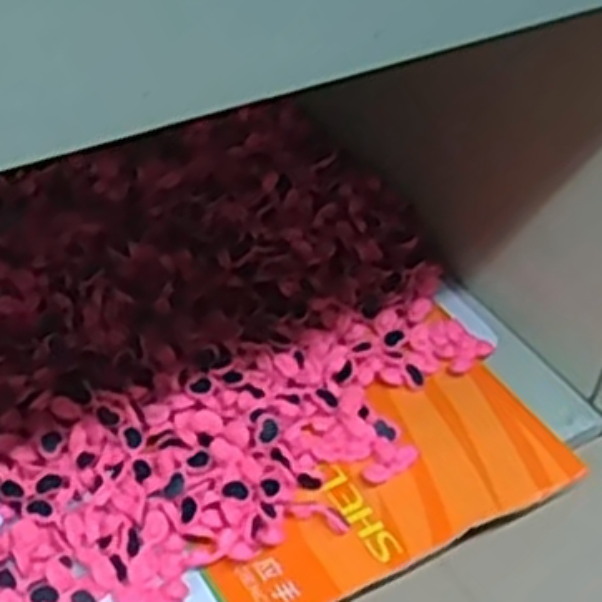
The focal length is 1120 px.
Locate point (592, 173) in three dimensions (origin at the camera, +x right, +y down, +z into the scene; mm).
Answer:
(110, -48, 431)

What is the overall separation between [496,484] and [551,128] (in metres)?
0.14

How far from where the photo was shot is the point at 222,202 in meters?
0.53

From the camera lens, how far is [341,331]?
481mm

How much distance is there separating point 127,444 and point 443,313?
0.541ft

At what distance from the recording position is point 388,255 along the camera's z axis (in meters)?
0.52

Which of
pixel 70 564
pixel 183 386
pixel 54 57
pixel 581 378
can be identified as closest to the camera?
pixel 54 57

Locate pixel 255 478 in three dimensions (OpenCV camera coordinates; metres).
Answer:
(-0.017, 0.066, 0.416)

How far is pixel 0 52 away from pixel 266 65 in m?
0.06

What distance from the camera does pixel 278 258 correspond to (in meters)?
0.51

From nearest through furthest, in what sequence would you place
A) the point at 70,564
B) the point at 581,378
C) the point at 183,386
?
the point at 70,564, the point at 183,386, the point at 581,378

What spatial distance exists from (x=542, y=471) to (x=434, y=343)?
7.6 cm

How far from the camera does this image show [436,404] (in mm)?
468

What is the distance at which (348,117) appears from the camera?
1.801ft

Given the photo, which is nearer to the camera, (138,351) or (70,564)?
(70,564)

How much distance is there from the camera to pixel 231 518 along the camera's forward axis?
407mm

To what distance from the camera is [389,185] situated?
0.54 meters

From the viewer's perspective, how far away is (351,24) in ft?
0.84

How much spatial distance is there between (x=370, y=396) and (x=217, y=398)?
64mm

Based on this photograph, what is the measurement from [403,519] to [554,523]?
6.3 cm

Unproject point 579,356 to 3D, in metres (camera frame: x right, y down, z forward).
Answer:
(0.119, 0.024, 0.486)

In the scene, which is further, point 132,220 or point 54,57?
point 132,220

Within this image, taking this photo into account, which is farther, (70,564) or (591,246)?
(591,246)
